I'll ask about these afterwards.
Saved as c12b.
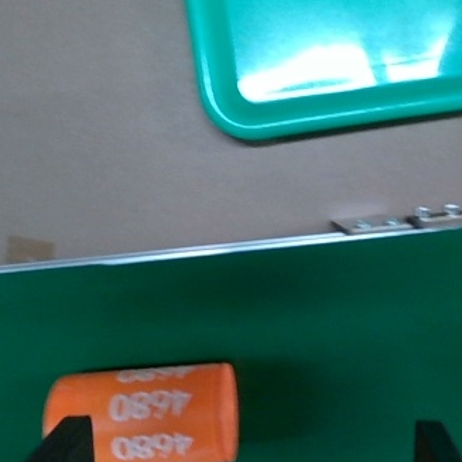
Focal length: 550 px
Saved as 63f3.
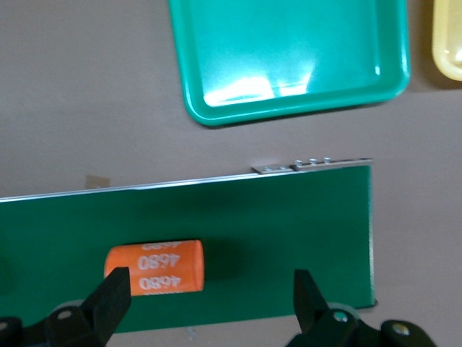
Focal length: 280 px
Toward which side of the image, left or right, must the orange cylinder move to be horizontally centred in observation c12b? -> right
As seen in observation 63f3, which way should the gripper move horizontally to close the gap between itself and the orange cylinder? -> left
